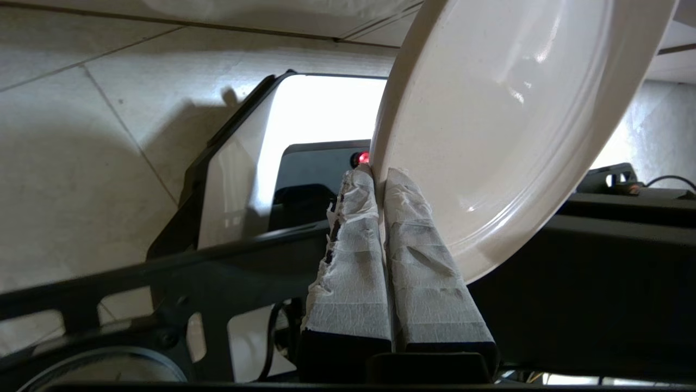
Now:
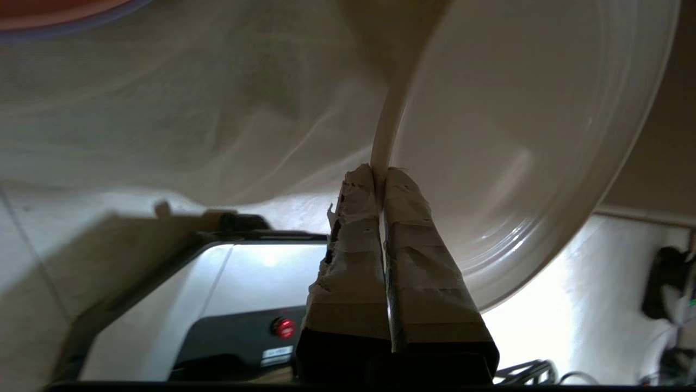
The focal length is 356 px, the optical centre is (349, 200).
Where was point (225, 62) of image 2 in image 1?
out of view
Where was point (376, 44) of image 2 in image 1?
out of view
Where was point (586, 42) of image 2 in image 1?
out of view
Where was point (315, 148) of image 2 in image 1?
out of view
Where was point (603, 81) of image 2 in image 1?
out of view
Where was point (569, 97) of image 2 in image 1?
out of view
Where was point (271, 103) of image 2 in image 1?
out of view
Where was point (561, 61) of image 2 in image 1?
out of view
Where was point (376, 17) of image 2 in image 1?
out of view
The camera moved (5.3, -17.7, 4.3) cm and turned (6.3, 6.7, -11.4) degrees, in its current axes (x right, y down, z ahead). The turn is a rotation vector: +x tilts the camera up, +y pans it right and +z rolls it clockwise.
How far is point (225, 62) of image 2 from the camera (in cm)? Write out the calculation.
Match in image 1: out of view, so can't triangulate
Depth ≈ 16.2 cm
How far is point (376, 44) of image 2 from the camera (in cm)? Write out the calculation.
Match in image 1: out of view, so can't triangulate
Depth ≈ 20.6 cm
